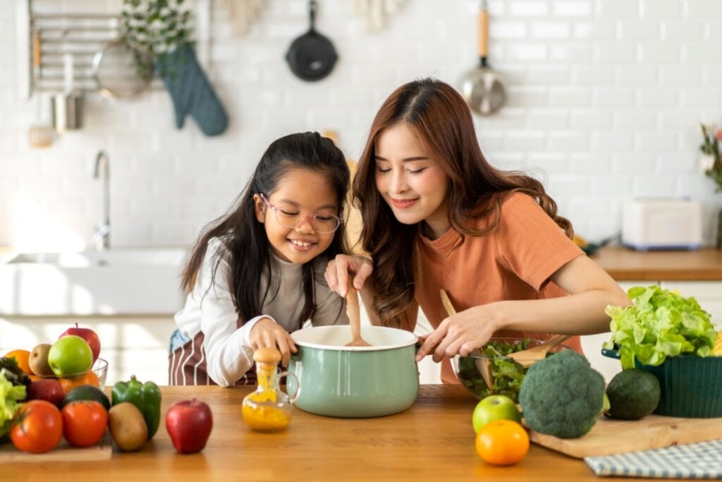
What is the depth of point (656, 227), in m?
3.89
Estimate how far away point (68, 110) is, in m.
3.83
